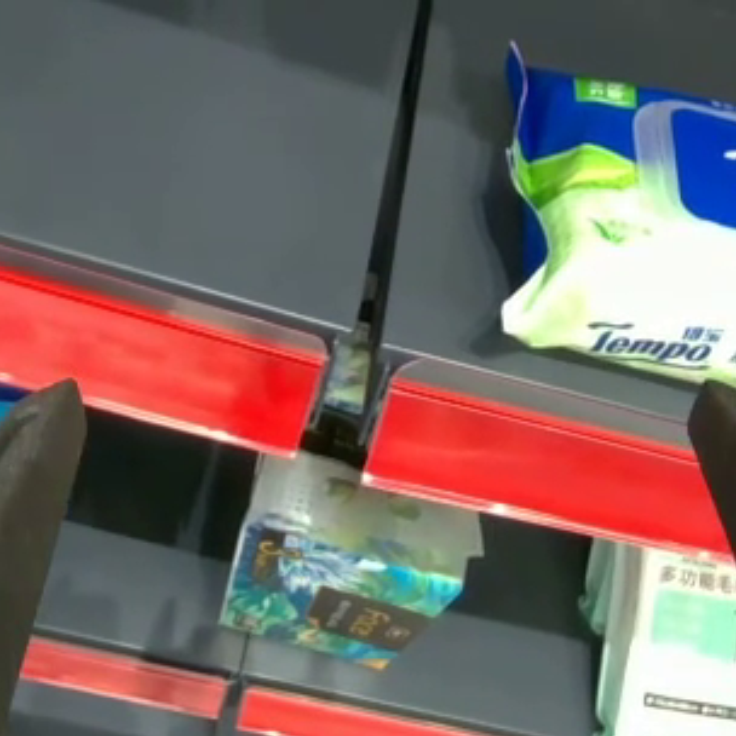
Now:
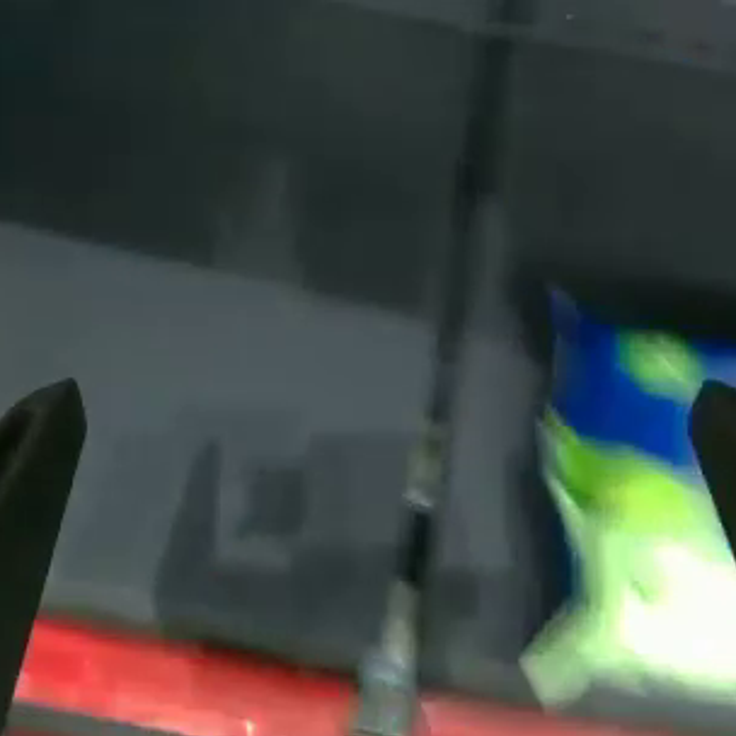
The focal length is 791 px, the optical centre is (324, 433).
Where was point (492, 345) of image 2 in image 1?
[440, 123]
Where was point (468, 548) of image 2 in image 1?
[434, 265]
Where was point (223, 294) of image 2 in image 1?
[200, 46]
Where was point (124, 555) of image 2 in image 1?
[95, 222]
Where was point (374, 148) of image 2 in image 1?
out of view
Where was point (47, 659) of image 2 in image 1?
out of view
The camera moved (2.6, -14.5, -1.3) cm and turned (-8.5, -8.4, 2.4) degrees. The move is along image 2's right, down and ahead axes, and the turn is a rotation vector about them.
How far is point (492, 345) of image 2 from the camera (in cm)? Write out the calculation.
In image 1: (440, 123)
Lens distortion: small
With the camera's turn undone = (440, 123) rotated by (8.5, 8.4, -2.4) degrees = (558, -43)
Parallax in y = -43 - 345 = -388 px
Pixels from centre = -43 - 433 = -476 px
Depth = (focal length * move down - pixels from centre * move ahead) / parallax = (791 * (-14.5) - (-476) * (-1.3)) / (-388) = (-11469.5 - 618.8) / (-388) = -12088.3 / (-388) = 31.2 cm
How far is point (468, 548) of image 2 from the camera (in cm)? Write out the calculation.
In image 1: (434, 265)
Lens distortion: small
With the camera's turn undone = (434, 265) rotated by (8.5, 8.4, -2.4) degrees = (553, 122)
Parallax in y = 122 - 548 = -426 px
Pixels from centre = 122 - 433 = -311 px
Depth = (focal length * move down - pixels from centre * move ahead) / parallax = (791 * (-14.5) - (-311) * (-1.3)) / (-426) = (-11469.5 - 404.3) / (-426) = -11873.8 / (-426) = 27.9 cm
